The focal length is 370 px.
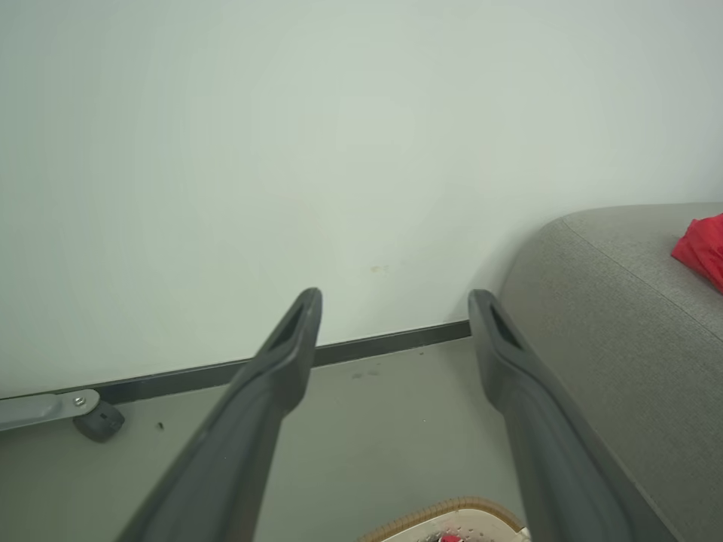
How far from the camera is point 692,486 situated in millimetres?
355

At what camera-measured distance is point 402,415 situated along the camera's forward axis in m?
0.623

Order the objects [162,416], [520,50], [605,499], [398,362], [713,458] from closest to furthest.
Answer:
[605,499], [713,458], [520,50], [162,416], [398,362]

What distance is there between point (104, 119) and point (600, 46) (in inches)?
25.37

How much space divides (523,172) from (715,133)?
17.30 inches

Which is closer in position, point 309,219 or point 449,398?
point 309,219

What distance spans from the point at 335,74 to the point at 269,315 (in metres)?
0.367

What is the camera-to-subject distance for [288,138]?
1.511 ft

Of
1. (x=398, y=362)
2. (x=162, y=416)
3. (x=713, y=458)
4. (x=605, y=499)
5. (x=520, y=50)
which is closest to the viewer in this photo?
(x=605, y=499)

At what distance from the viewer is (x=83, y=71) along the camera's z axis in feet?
1.228

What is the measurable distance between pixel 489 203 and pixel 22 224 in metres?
0.630

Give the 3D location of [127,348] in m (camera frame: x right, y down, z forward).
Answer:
(-0.349, 0.117, 0.563)

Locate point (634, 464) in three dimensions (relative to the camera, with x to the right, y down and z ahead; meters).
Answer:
(0.360, 0.256, 0.422)

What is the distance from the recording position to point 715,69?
546mm

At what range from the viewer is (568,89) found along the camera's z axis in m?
0.516

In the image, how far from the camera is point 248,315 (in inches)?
23.26

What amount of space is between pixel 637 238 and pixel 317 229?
18.61 inches

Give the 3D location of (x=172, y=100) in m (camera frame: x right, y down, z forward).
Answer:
(-0.201, -0.184, 0.409)

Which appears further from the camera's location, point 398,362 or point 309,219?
point 398,362

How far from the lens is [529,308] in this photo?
59.5cm

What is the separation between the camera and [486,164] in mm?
552

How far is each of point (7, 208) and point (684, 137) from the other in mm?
1038

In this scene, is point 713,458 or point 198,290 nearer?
point 713,458
